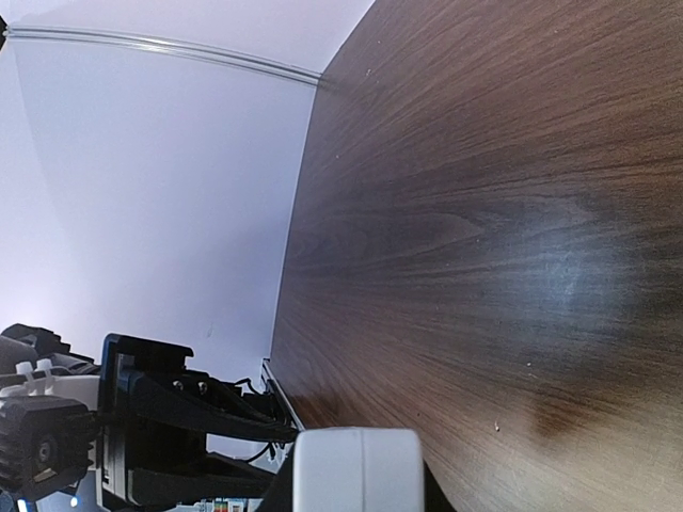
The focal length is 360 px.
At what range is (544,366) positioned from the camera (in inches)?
6.17

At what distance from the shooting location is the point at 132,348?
0.16 m

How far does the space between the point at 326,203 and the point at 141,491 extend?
0.48 meters

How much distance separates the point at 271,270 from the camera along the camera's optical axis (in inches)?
32.98

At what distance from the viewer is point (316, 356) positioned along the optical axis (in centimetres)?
48.6

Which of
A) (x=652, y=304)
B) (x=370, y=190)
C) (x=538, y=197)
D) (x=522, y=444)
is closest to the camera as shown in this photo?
(x=652, y=304)

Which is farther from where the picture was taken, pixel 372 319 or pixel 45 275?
pixel 45 275

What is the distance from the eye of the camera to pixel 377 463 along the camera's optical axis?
0.211 feet

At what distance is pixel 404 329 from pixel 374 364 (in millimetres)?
60

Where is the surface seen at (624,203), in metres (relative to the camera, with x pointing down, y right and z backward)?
(-0.023, 0.125, -0.128)

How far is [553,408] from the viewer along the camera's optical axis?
0.476 feet

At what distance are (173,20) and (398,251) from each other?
78.0cm

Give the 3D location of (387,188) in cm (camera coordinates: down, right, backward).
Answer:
(-6.7, 4.2, -36.3)

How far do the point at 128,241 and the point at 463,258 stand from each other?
29.81 inches

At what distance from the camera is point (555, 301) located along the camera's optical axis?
159 millimetres

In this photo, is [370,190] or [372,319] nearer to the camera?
[372,319]

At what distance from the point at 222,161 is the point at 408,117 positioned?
58.2 centimetres

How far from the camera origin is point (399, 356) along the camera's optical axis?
0.29 metres

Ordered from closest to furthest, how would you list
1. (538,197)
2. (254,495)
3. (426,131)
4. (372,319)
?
1. (254,495)
2. (538,197)
3. (426,131)
4. (372,319)

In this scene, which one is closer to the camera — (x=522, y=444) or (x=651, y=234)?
(x=651, y=234)

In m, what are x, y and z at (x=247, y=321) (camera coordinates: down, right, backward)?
(0.159, -0.234, -0.819)

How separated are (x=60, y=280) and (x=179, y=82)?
1.829 ft

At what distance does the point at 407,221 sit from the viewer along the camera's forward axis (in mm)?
317
